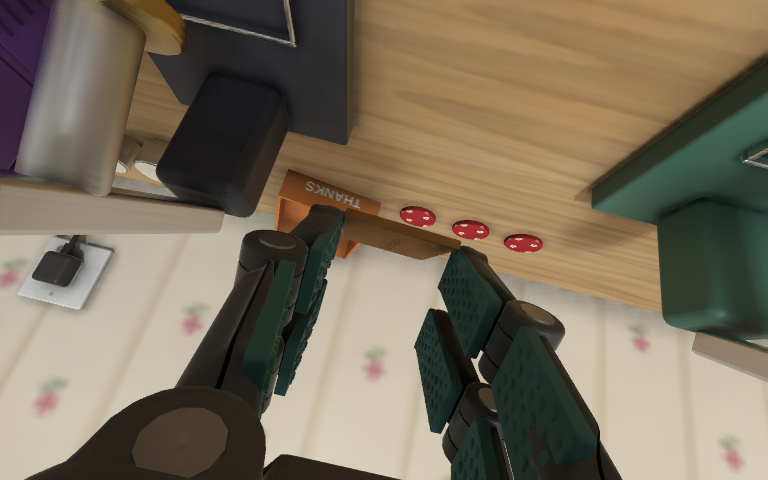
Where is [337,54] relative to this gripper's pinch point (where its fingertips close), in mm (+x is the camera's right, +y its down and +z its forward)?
(-24, -122, 57)

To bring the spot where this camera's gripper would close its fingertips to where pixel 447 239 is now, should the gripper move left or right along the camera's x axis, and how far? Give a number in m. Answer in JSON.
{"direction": "right", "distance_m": 0.024}

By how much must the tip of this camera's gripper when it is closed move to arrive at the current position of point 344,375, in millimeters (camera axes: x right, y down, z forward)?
(-52, 155, 329)

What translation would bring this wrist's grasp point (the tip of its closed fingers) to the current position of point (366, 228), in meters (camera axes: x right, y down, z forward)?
(-0.006, -0.028, 0.008)

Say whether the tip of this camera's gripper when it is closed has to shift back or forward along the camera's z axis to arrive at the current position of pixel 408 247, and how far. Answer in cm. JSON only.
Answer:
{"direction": "forward", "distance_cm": 2.7}

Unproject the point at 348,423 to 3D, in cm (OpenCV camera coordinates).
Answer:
(-4.5, 23.2, 43.7)

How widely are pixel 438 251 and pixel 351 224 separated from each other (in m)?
0.04

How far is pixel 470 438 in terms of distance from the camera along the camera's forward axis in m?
0.09

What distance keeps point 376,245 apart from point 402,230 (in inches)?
1.98

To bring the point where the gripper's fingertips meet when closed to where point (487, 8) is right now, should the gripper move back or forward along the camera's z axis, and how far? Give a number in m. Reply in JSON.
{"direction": "forward", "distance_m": 0.037}

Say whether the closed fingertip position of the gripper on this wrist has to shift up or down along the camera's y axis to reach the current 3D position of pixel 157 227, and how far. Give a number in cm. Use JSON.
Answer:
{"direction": "up", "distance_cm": 2.9}

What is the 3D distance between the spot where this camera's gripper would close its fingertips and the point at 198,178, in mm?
130

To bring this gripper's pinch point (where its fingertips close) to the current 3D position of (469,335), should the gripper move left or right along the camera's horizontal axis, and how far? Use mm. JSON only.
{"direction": "right", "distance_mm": 25}

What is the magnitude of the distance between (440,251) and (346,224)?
0.04 metres

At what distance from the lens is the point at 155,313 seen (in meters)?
0.46

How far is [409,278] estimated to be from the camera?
1.672 feet

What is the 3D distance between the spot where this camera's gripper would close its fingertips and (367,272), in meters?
0.38

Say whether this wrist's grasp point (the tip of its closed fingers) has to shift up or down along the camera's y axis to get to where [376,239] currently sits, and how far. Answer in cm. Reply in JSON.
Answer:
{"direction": "up", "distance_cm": 2.4}

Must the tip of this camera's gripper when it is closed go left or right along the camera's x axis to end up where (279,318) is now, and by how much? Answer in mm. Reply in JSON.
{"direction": "left", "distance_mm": 17}

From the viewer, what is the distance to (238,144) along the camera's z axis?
0.20 m
